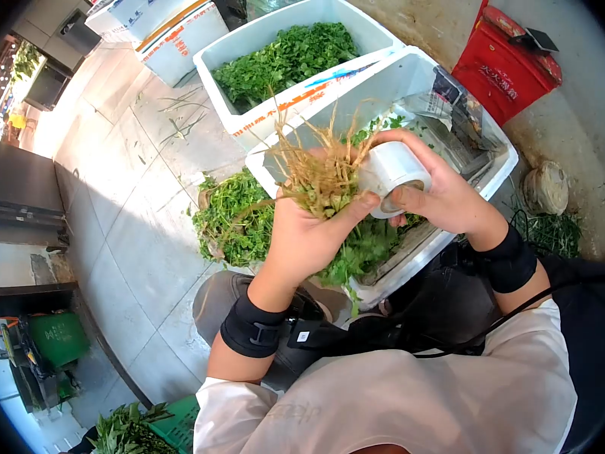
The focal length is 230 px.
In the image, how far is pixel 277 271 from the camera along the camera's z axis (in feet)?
0.727

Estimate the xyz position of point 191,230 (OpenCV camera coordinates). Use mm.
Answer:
(-434, 13, 840)

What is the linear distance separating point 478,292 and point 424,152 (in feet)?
0.824

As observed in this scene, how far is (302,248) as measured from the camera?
0.209 meters

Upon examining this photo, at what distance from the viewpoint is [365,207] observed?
0.178 m

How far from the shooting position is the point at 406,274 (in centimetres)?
44.1

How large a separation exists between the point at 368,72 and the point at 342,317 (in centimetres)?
72.0

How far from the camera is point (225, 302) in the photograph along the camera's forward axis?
1.004 ft

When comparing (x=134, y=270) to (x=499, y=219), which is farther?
(x=134, y=270)

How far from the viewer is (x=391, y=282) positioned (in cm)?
44.7

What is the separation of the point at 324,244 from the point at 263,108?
46.1cm

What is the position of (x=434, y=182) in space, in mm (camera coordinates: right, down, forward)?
(126, -42, 193)

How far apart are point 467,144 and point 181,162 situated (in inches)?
41.78

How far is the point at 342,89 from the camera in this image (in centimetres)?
48.8

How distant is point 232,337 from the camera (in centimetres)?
25.3

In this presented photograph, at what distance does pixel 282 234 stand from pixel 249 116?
43.9 centimetres

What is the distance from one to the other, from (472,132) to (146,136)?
4.344 ft

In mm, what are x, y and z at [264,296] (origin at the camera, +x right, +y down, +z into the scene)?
(-39, 71, 230)

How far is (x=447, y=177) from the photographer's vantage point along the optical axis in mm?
186
